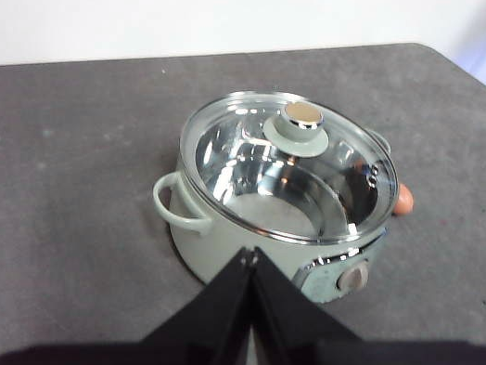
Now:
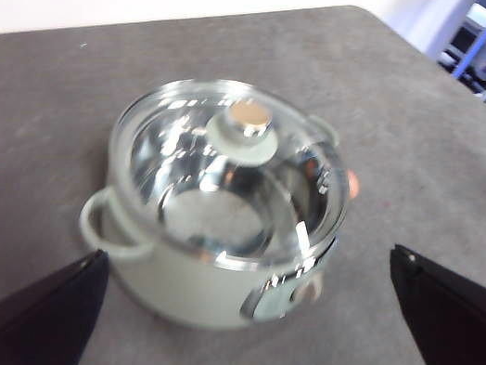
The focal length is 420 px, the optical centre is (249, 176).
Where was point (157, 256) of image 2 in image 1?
[216, 227]
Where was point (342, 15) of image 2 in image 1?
[404, 51]
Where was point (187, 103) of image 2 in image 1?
[248, 112]
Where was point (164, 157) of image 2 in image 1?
[227, 159]
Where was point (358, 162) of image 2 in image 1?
[415, 181]
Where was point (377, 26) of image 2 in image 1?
[440, 62]
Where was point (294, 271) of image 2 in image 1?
[339, 254]
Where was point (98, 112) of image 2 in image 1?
[172, 125]
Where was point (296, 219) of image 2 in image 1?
[346, 219]
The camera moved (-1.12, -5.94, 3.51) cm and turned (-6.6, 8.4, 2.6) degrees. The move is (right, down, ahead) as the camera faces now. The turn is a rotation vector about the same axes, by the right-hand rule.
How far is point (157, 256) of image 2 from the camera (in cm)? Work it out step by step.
Same point in image 1: (216, 227)
Lens distortion: small
Corrected for the turn = (216, 227) rotated by (6.6, -8.4, -2.6) degrees = (155, 182)
Parallax in y = 182 − 256 = -74 px
Pixels from centre = 182 − 176 = 6 px
Depth = (focal length × move down − pixels from centre × move ahead) / parallax = (420 × (-5.94) − 6 × 3.51) / (-74) = (-2494.8 − 21.06) / (-74) = -2515.86 / (-74) = 34.0 cm
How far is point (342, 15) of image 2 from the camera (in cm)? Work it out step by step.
Same point in image 1: (404, 51)
Lens distortion: small
Corrected for the turn = (404, 51) rotated by (6.6, -8.4, -2.6) degrees = (335, -3)
Parallax in y = -3 − 15 = -18 px
Pixels from centre = -3 − 176 = -179 px
Depth = (focal length × move down − pixels from centre × move ahead) / parallax = (420 × (-5.94) − (-179) × 3.51) / (-18) = (-2494.8 − (-628.29)) / (-18) = -1866.51 / (-18) = 103.7 cm
